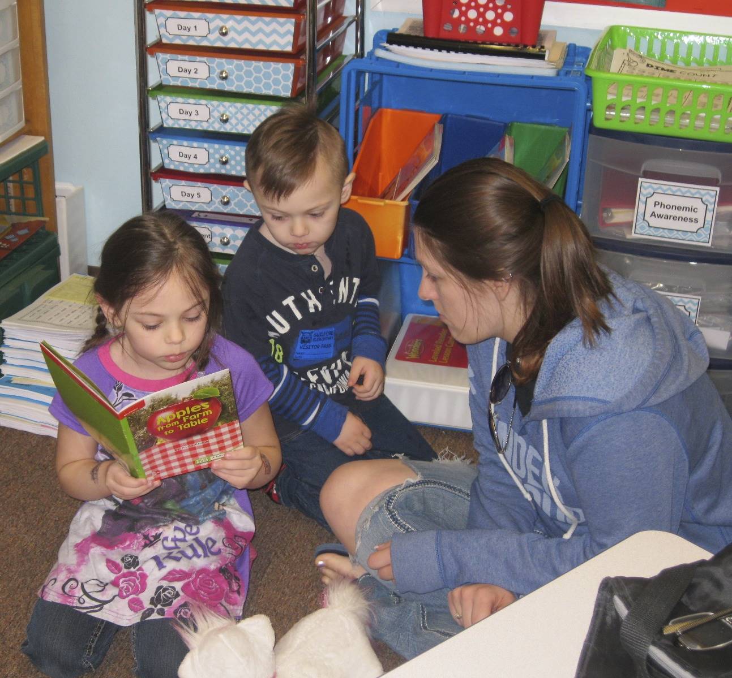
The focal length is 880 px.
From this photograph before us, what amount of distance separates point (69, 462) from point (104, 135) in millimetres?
1220

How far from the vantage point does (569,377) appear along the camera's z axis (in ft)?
3.12

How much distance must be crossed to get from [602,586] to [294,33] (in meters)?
1.36

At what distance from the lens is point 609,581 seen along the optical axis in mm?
637

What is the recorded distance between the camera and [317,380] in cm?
156

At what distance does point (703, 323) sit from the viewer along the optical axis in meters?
1.73

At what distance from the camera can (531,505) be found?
1.22 meters

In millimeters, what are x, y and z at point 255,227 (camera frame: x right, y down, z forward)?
(-189, -190, 1492)

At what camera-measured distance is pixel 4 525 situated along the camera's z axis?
4.99 ft

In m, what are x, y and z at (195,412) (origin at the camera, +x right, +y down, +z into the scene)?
(-0.21, 0.09, 1.08)

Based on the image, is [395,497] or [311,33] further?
[311,33]

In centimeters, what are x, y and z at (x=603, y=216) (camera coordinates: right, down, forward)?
(46, -24, 169)

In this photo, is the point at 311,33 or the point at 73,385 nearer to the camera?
the point at 73,385

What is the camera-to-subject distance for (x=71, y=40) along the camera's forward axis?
2.10 m

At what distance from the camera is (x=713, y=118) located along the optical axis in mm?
1565

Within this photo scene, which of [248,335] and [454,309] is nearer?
[454,309]

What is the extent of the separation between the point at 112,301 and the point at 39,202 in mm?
1045

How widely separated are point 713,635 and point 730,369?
1274mm

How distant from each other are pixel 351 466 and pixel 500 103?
0.95 metres

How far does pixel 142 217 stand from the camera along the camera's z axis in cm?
119

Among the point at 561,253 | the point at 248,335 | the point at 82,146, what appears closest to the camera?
the point at 561,253

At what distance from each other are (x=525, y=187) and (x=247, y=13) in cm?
95

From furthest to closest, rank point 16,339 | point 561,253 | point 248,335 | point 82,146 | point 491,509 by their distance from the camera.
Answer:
1. point 82,146
2. point 16,339
3. point 248,335
4. point 491,509
5. point 561,253
